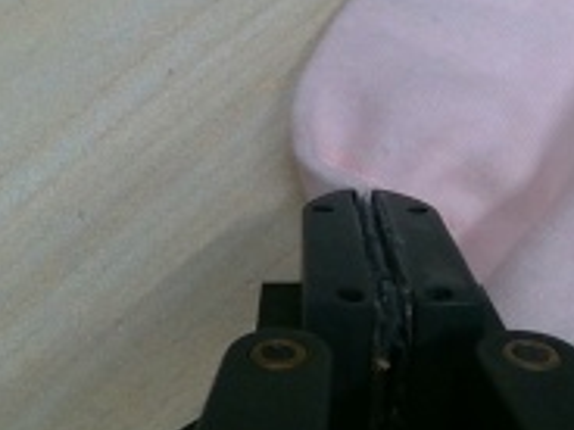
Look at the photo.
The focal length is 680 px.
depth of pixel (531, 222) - 10.8 centimetres
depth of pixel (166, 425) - 10.7 centimetres
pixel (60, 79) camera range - 11.7 centimetres
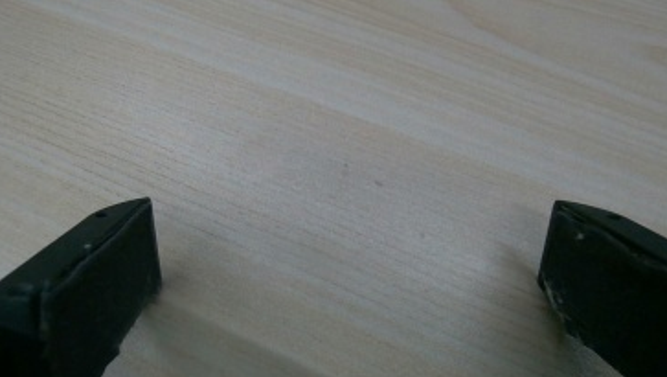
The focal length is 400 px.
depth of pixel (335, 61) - 13.1 centimetres
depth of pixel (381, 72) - 12.9 centimetres
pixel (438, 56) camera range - 13.4 centimetres
